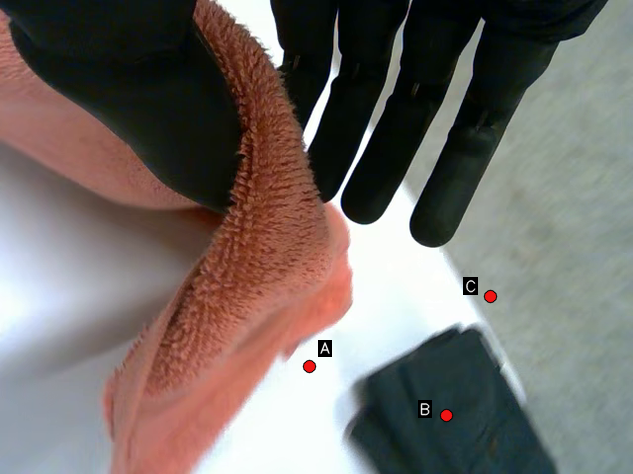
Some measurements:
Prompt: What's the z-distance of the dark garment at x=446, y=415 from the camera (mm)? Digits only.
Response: 387

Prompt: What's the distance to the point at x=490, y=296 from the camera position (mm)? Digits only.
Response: 680

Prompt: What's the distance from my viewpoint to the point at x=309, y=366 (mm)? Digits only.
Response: 380

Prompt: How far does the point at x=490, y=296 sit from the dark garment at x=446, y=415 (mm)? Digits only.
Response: 349

